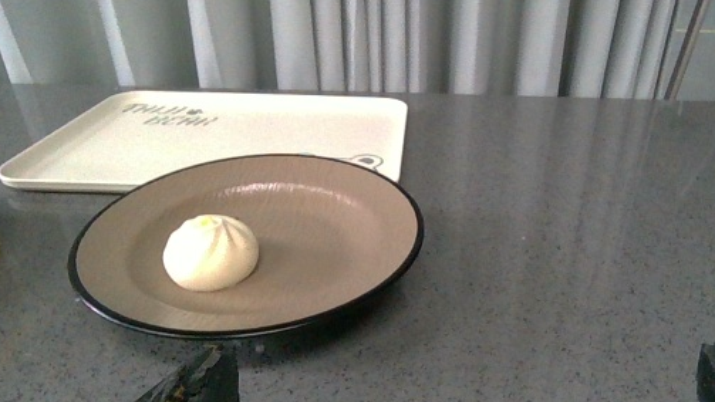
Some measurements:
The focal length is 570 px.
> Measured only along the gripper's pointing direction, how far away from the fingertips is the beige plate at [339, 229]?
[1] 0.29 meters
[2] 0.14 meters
1
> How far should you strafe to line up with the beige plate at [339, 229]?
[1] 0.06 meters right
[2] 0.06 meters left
2
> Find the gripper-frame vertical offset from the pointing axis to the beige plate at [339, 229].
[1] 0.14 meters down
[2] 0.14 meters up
1
